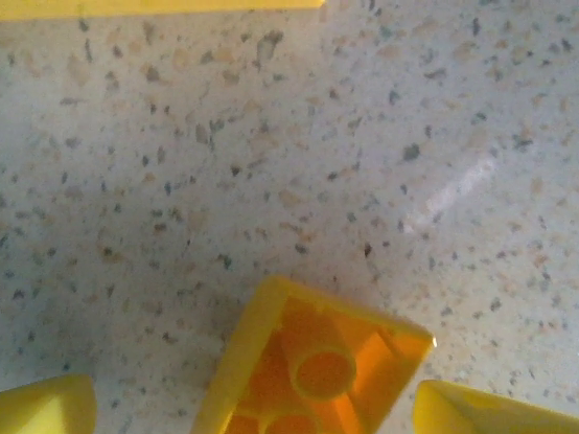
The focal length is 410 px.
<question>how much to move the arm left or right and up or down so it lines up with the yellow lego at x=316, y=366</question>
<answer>right by 0.5 in, then up by 0.7 in</answer>
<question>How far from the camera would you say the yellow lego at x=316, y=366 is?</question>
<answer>3.1 in</answer>
